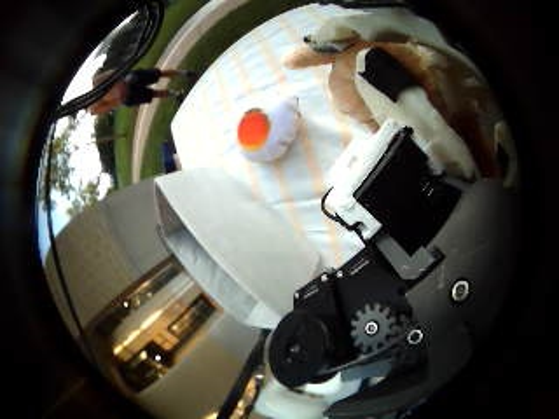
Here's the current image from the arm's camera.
real distance the spot at [240, 245] to the spot at [186, 198]	11.7 centimetres
the spot at [210, 142] or the spot at [194, 192] in front	the spot at [194, 192]
the spot at [313, 198] or the spot at [250, 254] in front	the spot at [250, 254]
dist the spot at [250, 254] to the spot at [313, 198]	14.2 centimetres
the spot at [186, 198] depth (from camera)	18.7 centimetres
the spot at [240, 245] depth value	18.8 centimetres
